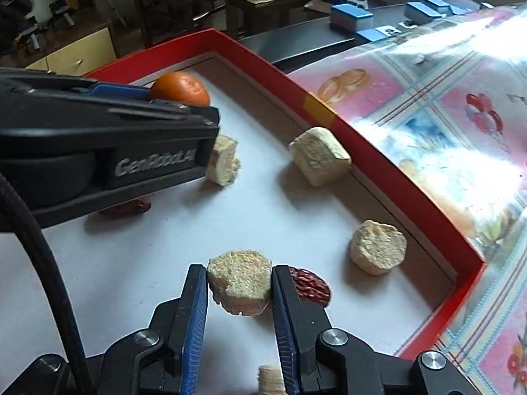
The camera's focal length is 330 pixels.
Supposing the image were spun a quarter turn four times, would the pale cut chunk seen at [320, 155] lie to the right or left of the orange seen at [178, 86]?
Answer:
right
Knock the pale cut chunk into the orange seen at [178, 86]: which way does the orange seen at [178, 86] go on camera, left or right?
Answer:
left
